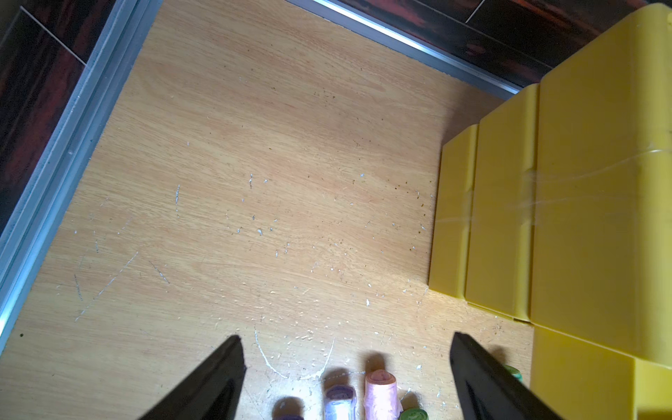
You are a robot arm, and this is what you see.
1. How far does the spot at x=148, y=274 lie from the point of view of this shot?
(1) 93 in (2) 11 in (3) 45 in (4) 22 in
2
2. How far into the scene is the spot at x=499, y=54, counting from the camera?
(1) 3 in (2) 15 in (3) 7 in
2
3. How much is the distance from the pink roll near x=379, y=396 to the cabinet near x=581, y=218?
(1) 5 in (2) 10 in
2
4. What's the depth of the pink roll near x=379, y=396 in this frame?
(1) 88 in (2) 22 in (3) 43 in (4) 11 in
4
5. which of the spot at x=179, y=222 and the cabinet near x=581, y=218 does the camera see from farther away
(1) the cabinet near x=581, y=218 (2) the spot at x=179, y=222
2
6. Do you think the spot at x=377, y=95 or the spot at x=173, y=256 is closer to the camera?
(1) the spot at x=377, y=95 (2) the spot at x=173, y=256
2
